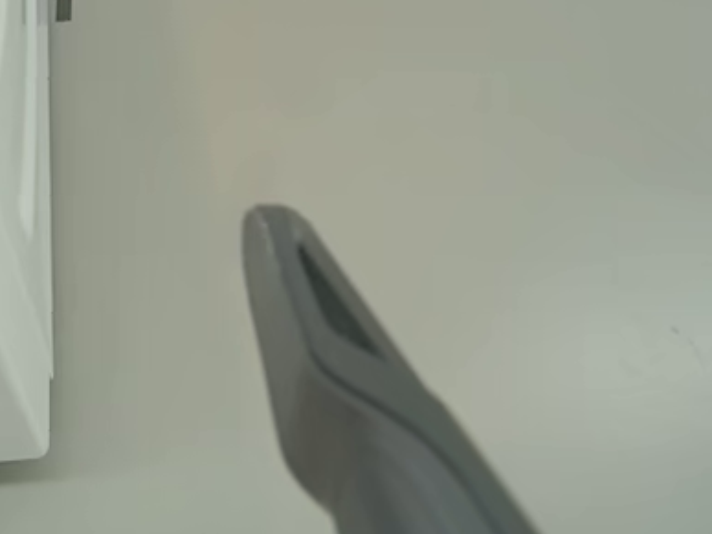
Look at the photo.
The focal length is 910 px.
distance from camera to the surface at [263, 144] = 0.584 metres
the surface at [388, 186] distance from the surface at [628, 397] = 0.168 metres
the surface at [628, 397] depth from viewpoint = 0.495 metres
